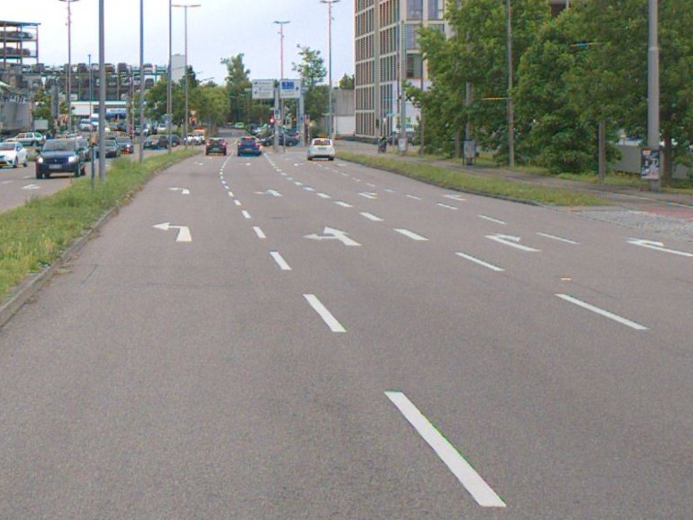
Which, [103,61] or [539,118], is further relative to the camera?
[539,118]

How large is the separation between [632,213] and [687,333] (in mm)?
23640

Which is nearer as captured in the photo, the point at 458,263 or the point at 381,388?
the point at 381,388

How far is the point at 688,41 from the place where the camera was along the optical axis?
153 feet

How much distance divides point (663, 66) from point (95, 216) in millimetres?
26502

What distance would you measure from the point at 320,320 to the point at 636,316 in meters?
3.22

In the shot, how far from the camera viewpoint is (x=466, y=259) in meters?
20.8

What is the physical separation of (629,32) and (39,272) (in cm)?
3533

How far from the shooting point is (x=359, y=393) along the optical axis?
30.9 ft

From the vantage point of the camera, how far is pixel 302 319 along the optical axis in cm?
1313

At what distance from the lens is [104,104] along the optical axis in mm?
42733

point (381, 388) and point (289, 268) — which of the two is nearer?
point (381, 388)

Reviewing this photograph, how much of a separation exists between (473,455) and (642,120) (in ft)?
138

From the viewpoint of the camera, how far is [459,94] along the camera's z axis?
7520cm

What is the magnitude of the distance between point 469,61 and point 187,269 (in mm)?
57359

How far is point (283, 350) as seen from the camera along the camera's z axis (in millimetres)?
11126

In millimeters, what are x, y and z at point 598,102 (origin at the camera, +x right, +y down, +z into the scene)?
(8749, -5271, 50955)

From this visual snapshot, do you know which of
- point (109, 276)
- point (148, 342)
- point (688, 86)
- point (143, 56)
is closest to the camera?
point (148, 342)

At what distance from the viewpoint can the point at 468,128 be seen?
78.8 m

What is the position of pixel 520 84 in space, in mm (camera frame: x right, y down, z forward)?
(7343, -7104, 61577)

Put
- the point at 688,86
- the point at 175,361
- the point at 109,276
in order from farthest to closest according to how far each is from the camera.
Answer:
the point at 688,86
the point at 109,276
the point at 175,361

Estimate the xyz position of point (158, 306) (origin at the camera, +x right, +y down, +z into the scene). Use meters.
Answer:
(-1.82, 0.43, 13.86)

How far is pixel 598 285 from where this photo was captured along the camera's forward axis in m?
17.3
